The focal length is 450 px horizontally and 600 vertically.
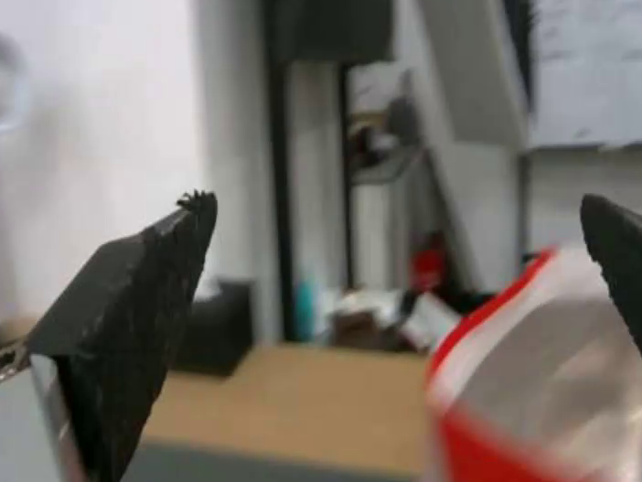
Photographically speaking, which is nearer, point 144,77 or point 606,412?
point 606,412

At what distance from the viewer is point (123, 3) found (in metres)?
0.86

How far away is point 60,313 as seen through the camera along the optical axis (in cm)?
8.7

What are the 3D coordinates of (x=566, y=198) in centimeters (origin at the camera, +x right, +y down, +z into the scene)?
(156.4, -20.4, 267.7)

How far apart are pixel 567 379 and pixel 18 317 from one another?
1.08 metres

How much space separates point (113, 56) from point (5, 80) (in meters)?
0.18

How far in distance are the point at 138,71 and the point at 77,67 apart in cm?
14.5

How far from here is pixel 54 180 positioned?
101.7 centimetres

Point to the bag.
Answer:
(558, 390)

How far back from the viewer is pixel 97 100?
933 mm

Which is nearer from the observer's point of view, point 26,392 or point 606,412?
point 26,392

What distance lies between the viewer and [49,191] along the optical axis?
3.377 feet

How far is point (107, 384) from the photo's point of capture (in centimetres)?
8.5

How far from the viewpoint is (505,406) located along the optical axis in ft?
0.99

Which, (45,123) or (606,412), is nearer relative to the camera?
(606,412)

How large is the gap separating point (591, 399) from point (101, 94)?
93.5 cm

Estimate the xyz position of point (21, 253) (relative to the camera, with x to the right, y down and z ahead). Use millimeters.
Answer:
(-674, 19, 1082)

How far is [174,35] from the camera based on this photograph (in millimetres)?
841
